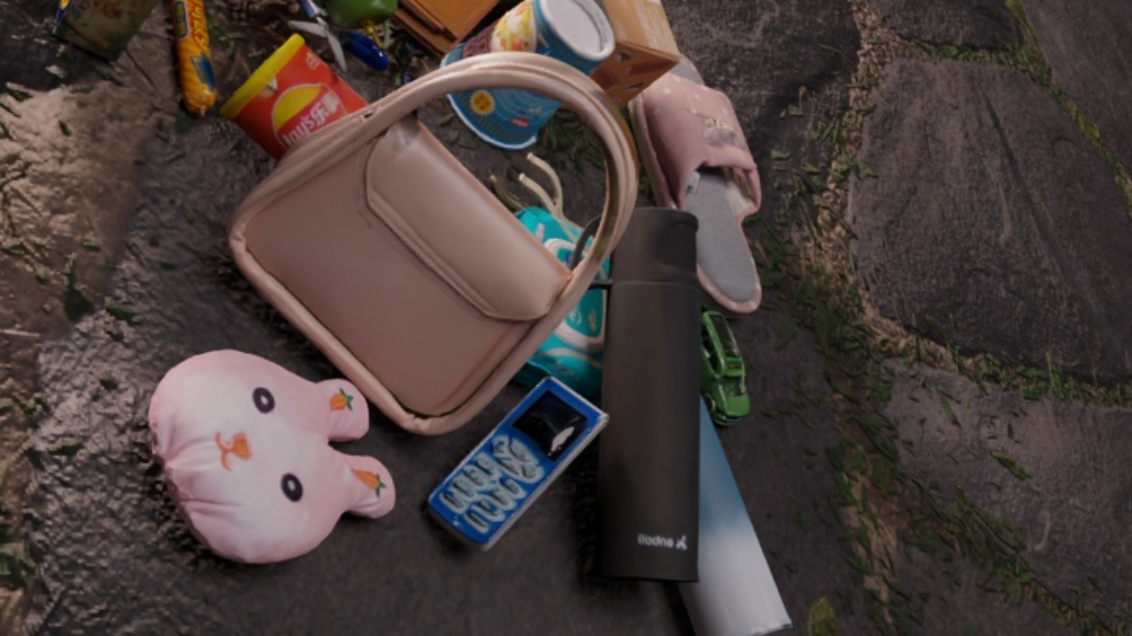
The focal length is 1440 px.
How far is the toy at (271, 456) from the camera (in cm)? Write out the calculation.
Edge pixels: (162, 470), (389, 470)
Real size parallel to the image plane ~ 12.5 cm
Apparent size = 389 - 162 = 227 px
Depth = focal length * real size / apparent size = 1440 * 12.5 / 227 = 79.3 cm
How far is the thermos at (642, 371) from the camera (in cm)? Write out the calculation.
Edge pixels: (653, 207), (646, 582)
Real size parallel to the image plane ~ 24.8 cm
Apparent size = sqrt((653 - 646)**2 + (582 - 207)**2) = 375 px
Depth = focal length * real size / apparent size = 1440 * 24.8 / 375 = 95.2 cm
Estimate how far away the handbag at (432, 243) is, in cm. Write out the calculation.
Edge pixels: (318, 350), (590, 78)
Real size parallel to the image plane ~ 22.5 cm
Apparent size = sqrt((590 - 318)**2 + (350 - 78)**2) = 385 px
Depth = focal length * real size / apparent size = 1440 * 22.5 / 385 = 84.2 cm
